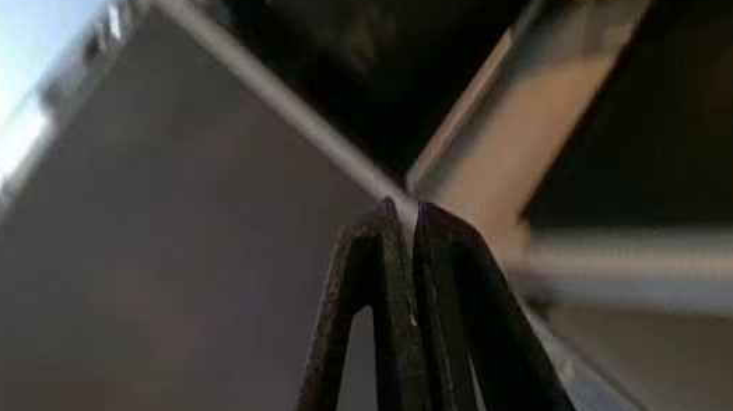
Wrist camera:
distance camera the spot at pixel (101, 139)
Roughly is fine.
Estimated at 58 cm.
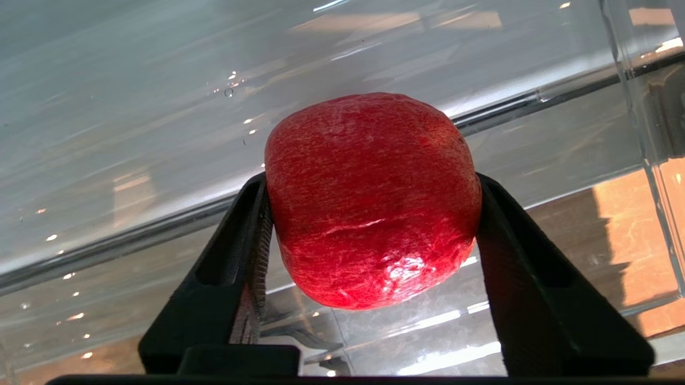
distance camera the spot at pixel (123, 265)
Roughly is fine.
Estimated at 24 cm.
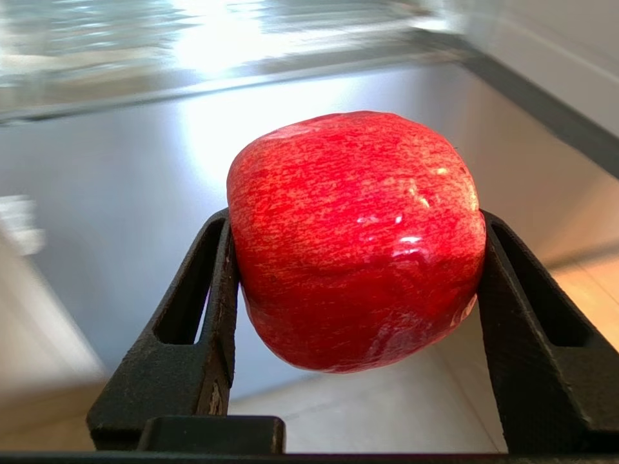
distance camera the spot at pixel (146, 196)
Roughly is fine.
Estimated at 54 cm.
